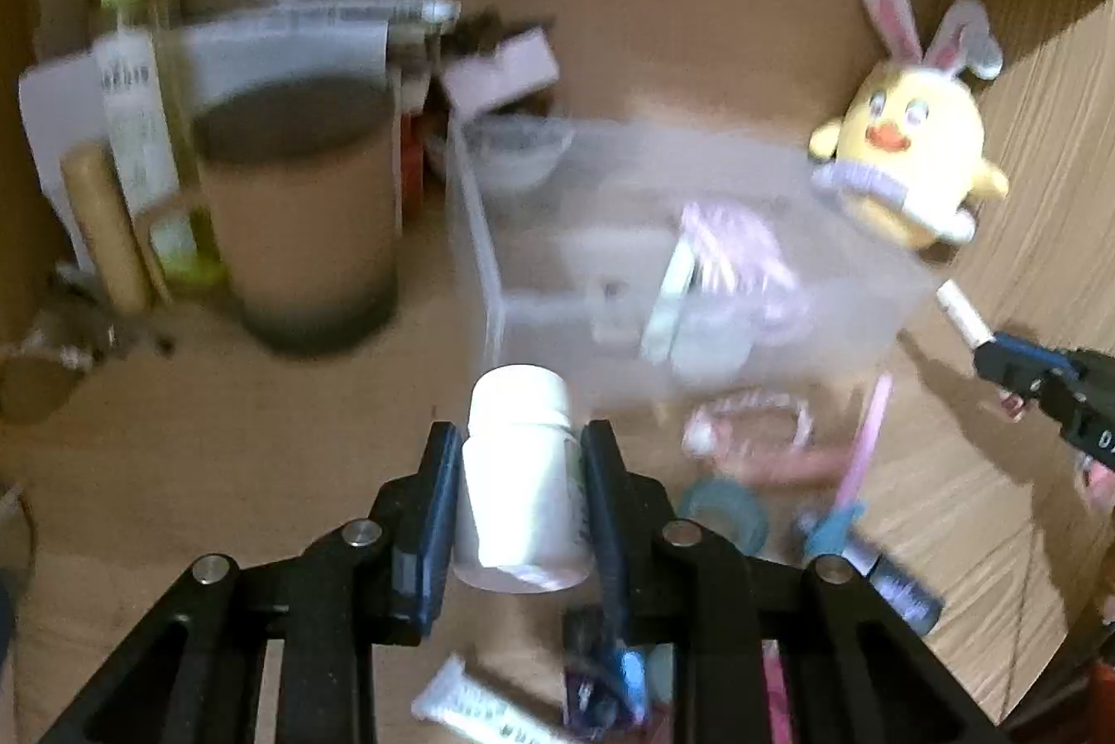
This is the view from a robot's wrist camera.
Which is closer to where the photo was taken from, the white tube seen at <533, 739> or the green-capped bottle seen at <127, 81>? Tell me briefly. -> The white tube is closest.
Depth to the dark tube seen at <897, 582>, please. Use centimeters. Tell me briefly. -> Roughly 14.3 centimeters.
What's the grasp width for the white pill bottle seen at <520, 478>? Use centimeters. Tell me briefly. -> The white pill bottle seen at <520, 478>: about 2.5 centimeters.
the depth at the brown mug? Use centimeters. Tell me briefly. -> About 18.3 centimeters.
